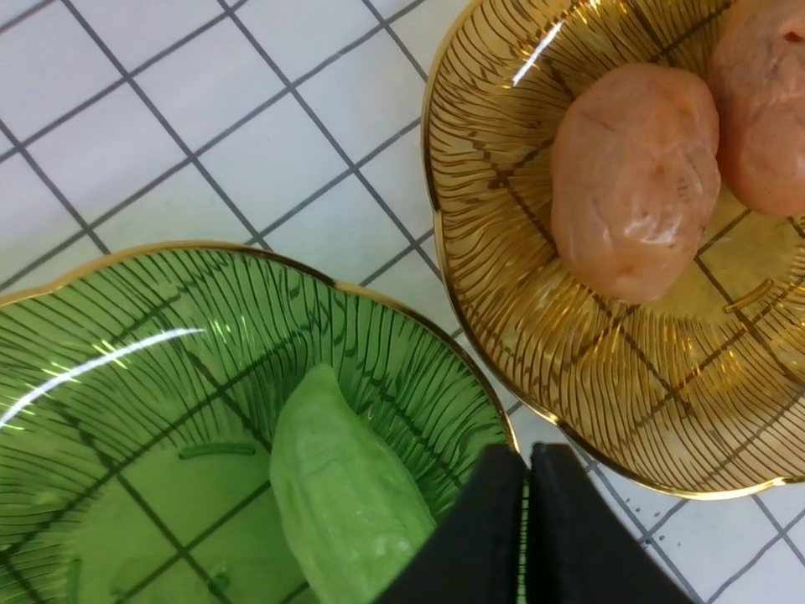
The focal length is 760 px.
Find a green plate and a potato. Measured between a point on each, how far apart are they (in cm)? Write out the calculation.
Green plate: at (142, 361), depth ≈ 28.7 cm
Potato: at (633, 164), depth ≈ 27.2 cm
Difference in the image plane ≈ 19.7 cm
Depth difference = 28.7 − 27.2 = 1.5 cm
Straight-line distance = √(difference in the image plane² + depth difference²) = √(19.7² + 1.5²) = 19.8 cm
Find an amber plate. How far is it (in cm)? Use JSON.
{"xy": [753, 384], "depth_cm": 33.9}
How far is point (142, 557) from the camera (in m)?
0.287
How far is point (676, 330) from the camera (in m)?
0.335
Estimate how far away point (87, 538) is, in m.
0.284
